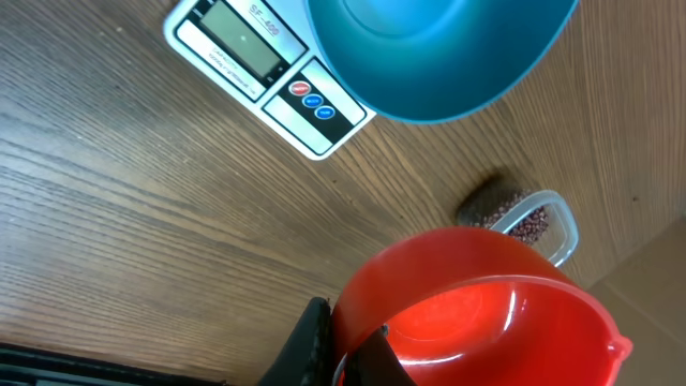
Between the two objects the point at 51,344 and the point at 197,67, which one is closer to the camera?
the point at 197,67

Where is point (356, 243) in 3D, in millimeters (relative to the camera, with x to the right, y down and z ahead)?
(14, 58, 401)

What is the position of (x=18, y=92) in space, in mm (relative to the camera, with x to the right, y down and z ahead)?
(-201, -62, 213)

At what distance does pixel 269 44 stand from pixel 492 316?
209 mm

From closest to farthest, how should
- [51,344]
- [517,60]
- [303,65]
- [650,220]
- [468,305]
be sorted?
[468,305]
[517,60]
[303,65]
[51,344]
[650,220]

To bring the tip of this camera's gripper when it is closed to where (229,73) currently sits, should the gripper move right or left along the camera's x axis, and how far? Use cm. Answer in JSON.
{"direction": "left", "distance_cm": 7.7}

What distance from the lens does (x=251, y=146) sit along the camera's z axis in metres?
0.288

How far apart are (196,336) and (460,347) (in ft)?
1.193

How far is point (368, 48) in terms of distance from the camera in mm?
234

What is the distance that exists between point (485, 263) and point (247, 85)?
0.709 feet

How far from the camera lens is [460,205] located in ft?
1.417

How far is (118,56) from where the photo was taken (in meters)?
0.221

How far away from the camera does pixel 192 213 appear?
30.3 cm

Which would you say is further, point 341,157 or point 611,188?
point 611,188

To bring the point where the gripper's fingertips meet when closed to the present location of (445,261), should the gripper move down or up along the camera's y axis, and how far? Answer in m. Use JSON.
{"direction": "up", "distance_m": 0.019}

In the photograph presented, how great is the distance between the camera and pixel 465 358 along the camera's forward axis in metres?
0.113

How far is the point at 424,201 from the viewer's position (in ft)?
1.320

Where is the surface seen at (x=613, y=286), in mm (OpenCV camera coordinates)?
(599, 207, 767)

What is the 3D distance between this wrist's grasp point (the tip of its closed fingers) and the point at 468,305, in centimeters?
3.9

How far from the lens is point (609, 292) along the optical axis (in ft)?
2.519

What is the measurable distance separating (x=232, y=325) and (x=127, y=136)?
0.814ft

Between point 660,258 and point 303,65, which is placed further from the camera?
point 660,258

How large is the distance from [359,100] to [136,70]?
0.155 meters

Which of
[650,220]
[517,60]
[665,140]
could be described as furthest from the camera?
[650,220]

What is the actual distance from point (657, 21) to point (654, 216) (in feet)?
1.528

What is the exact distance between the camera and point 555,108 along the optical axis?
0.401 metres

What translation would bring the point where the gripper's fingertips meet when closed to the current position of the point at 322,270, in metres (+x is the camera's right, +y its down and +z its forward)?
(-0.025, 0.056, 0.310)
